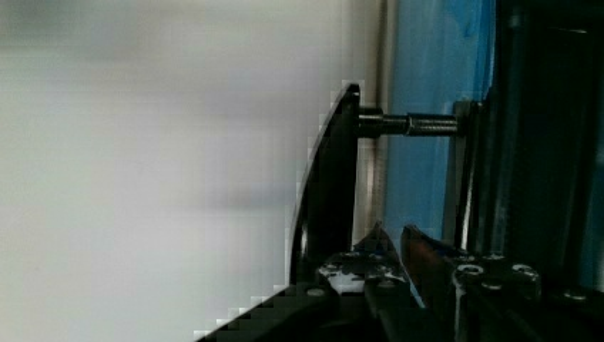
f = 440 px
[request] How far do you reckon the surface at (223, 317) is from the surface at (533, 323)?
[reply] About 36.4 cm.
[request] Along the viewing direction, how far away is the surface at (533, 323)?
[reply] About 8.8 cm.
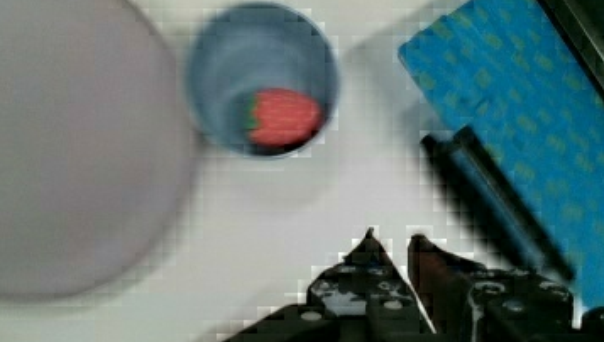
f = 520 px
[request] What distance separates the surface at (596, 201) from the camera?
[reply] About 37.4 cm.
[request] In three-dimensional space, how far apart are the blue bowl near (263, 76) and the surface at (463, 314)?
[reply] About 29.1 cm.
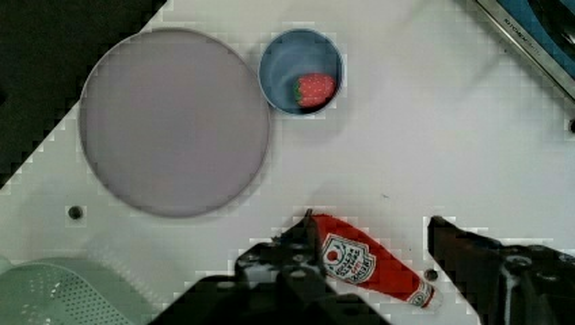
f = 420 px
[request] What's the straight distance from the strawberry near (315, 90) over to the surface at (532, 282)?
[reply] About 46.3 cm.
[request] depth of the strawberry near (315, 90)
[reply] About 55.1 cm.
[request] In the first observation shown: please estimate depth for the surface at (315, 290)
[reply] About 11.6 cm.
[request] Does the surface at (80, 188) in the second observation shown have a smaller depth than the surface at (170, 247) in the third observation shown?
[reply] Yes.
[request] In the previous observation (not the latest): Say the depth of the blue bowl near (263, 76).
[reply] About 39.1 cm.
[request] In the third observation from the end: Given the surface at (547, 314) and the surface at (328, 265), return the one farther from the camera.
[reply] The surface at (328, 265).
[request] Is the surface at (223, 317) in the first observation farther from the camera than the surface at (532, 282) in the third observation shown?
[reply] Yes.
